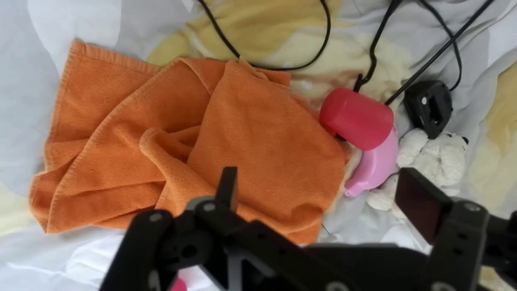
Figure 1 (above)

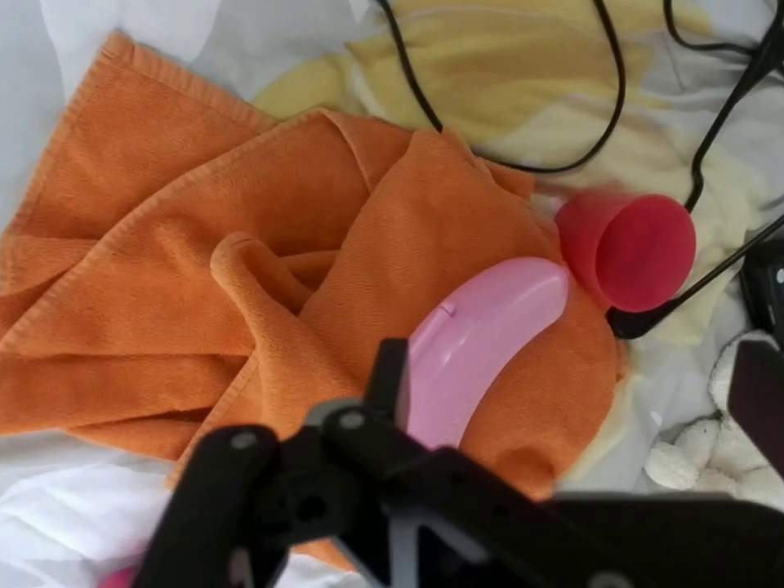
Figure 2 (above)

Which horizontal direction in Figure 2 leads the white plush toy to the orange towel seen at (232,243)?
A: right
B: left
B
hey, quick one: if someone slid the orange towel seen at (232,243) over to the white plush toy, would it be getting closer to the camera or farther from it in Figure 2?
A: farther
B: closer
A
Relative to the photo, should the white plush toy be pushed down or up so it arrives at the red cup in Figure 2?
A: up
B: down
A
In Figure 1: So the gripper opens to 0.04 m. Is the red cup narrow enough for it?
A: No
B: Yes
A
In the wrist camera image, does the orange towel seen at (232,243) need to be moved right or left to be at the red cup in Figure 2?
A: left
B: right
B
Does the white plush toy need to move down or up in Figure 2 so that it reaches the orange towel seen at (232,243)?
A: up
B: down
A
